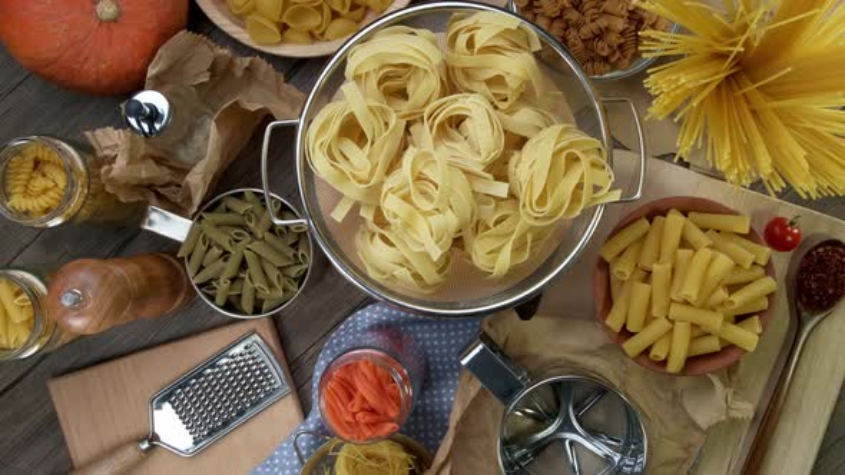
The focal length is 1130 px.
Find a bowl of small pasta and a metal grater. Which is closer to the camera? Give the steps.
Bowl of small pasta: at (685, 285), depth ~ 75.8 cm
Metal grater: at (215, 397), depth ~ 86.8 cm
Compare the depths: 75.8 < 86.8
Answer: bowl of small pasta
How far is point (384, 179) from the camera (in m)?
0.702
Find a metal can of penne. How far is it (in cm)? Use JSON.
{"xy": [241, 252], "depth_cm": 83.1}
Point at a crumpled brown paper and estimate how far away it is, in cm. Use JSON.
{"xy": [227, 132], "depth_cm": 81.5}
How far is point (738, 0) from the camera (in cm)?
71.3
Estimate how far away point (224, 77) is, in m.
0.851
